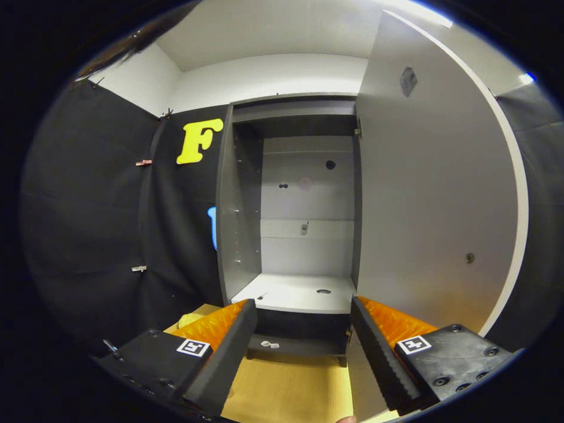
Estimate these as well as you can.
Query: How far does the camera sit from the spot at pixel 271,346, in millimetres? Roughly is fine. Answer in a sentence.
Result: I'd say 462 mm.
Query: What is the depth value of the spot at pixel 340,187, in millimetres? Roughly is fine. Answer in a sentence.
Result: The depth is 678 mm.
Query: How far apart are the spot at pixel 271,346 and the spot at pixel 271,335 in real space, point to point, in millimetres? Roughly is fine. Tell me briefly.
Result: About 54 mm apart.
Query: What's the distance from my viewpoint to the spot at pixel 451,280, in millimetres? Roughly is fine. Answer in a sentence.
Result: It's 83 mm away.
